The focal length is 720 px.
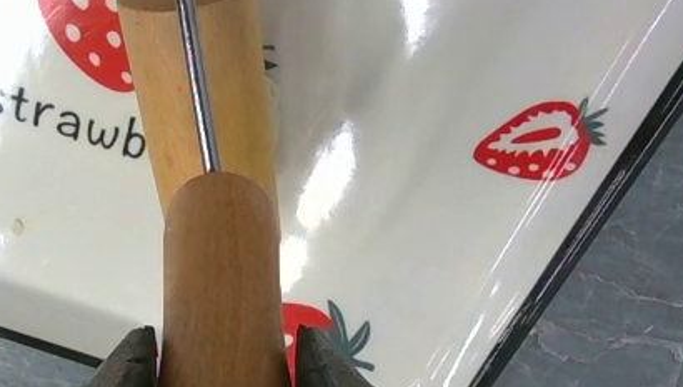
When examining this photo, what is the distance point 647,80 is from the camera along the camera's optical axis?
26.7cm

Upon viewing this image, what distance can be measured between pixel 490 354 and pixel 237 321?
0.212 m

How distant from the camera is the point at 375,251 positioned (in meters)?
0.296

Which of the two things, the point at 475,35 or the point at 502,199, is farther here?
the point at 502,199

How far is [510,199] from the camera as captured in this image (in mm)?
287

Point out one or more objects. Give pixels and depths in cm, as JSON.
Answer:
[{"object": "tray", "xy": [367, 74], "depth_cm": 26.4}]

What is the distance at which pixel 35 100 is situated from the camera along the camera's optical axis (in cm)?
26.4

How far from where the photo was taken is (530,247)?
297 mm

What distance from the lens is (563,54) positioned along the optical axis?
0.862 ft

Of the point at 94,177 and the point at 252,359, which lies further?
the point at 94,177

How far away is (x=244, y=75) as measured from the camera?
0.201 meters

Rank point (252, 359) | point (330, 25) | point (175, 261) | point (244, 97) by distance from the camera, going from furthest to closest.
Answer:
point (330, 25) > point (244, 97) > point (175, 261) > point (252, 359)

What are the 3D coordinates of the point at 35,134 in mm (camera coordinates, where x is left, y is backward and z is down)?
(119, -270, -24)

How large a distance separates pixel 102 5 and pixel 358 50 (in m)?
0.091

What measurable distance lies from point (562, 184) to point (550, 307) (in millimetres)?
59

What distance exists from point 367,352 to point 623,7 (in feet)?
0.542

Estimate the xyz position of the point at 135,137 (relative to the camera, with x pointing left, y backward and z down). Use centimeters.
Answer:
(8.0, -27.2, -2.2)

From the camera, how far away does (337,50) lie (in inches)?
10.24
